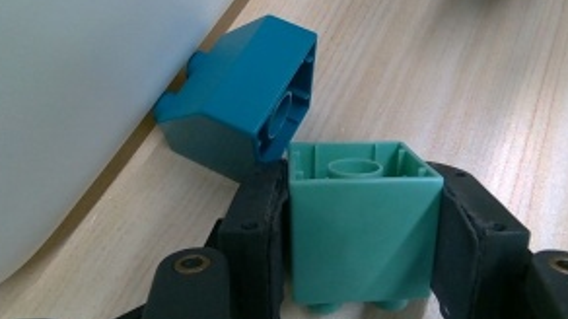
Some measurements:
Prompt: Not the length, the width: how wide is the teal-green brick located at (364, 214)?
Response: Around 2.8 cm, I'd say.

